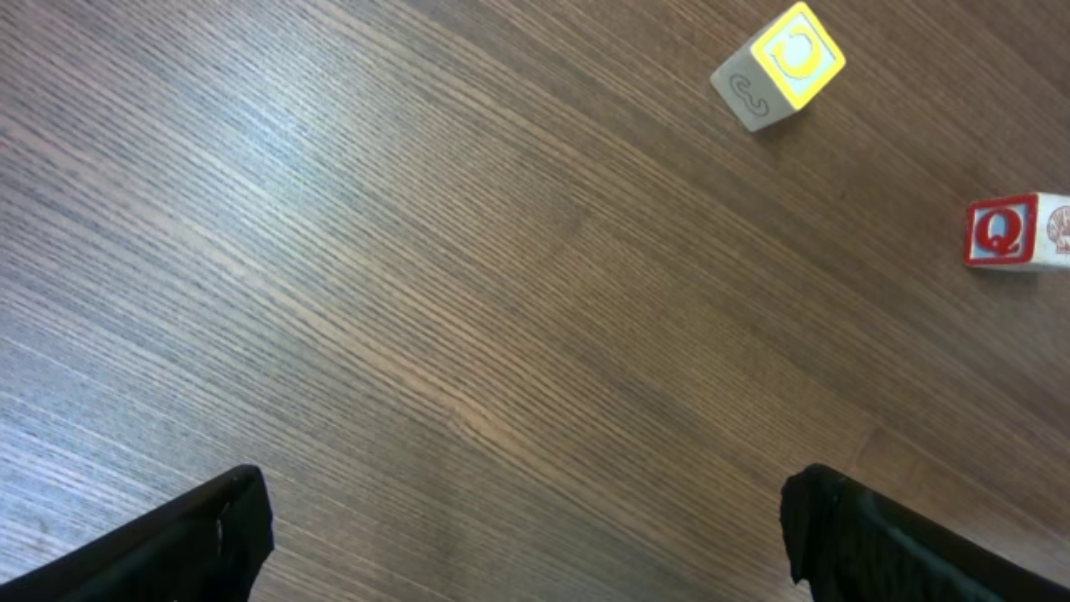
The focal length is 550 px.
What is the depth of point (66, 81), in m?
0.18
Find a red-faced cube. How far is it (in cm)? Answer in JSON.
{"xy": [1020, 224], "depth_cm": 22.8}
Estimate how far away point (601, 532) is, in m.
0.22
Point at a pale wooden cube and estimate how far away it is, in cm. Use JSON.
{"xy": [789, 59], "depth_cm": 19.8}
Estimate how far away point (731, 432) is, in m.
0.23
